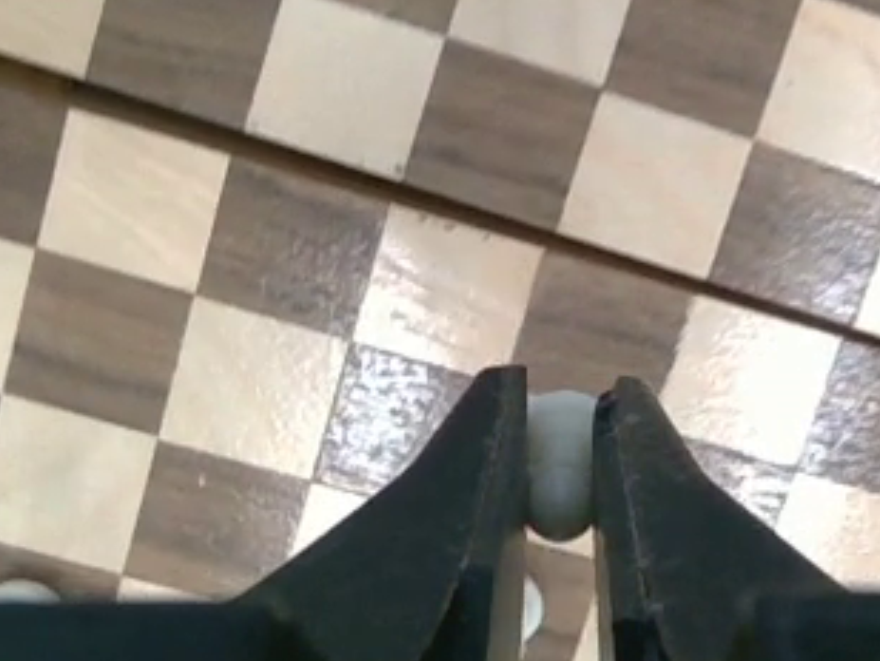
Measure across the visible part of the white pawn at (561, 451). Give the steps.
Real size ≈ 1.8 cm
Edge pixels: (561, 391), (561, 539)
Size in pixels = 539 − 391 = 148 px
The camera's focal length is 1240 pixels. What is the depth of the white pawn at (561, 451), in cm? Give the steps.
Distance from the camera = focal length × real size / size in pixels = 1240 × 1.8 / 148 = 15.1 cm
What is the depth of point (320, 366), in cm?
23.7
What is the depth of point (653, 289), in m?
0.24
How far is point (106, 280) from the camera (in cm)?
23.2
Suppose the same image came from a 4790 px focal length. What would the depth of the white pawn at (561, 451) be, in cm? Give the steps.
Distance from the camera = focal length × real size / size in pixels = 4790 × 1.8 / 148 = 58.3 cm
